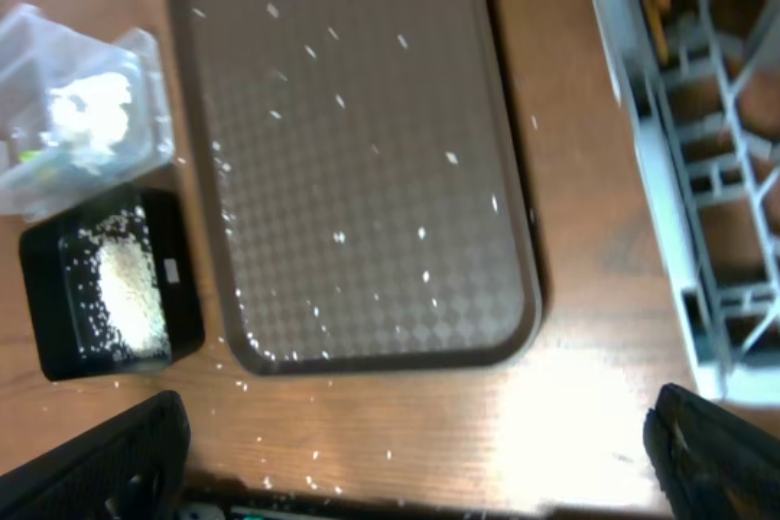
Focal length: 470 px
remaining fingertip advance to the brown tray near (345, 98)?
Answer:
12 in
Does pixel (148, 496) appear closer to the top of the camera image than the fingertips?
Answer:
no
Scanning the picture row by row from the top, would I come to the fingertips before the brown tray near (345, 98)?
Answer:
no
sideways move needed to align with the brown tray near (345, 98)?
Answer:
2 in to the left
